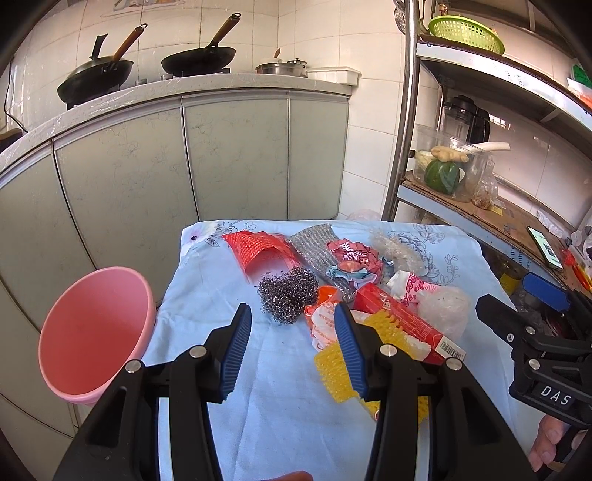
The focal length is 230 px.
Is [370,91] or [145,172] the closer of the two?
[145,172]

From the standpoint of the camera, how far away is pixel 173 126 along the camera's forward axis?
504 mm

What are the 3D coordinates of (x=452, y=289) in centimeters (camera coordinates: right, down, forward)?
(17.0, 4.1, 20.1)

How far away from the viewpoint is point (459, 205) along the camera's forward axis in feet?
1.444

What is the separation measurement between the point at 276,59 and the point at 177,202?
3.207 ft

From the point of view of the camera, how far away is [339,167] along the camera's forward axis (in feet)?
3.577

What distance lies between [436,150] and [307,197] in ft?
2.204

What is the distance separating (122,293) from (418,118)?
1072mm

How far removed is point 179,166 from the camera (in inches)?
22.86

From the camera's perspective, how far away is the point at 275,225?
1.220ft

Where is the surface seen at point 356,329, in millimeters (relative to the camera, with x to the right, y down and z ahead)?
(27, 35, 95)

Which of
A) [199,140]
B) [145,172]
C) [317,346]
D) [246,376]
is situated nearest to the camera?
[246,376]

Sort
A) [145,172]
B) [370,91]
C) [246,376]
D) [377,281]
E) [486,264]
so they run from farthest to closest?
[370,91] → [145,172] → [486,264] → [377,281] → [246,376]

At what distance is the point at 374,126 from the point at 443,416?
1085 mm

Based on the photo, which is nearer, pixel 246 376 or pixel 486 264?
pixel 246 376

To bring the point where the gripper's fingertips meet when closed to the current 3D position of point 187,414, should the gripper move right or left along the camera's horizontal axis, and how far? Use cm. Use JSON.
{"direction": "left", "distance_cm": 3.0}

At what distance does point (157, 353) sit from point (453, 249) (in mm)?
465

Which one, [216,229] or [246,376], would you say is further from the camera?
[216,229]

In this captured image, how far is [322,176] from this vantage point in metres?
1.044

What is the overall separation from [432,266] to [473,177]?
0.352m

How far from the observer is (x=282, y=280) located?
0.253 metres

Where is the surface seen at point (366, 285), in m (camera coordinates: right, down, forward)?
(0.078, 0.037, 0.237)

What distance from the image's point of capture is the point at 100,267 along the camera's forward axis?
51.8cm

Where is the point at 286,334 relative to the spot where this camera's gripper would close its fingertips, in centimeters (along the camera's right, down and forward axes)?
(-0.8, 5.3, 9.9)

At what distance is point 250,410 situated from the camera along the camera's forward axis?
0.528 ft

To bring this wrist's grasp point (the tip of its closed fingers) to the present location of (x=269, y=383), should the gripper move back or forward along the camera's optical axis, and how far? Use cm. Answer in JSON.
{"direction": "forward", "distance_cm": 5.4}

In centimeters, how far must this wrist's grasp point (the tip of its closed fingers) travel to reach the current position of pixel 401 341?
10.6
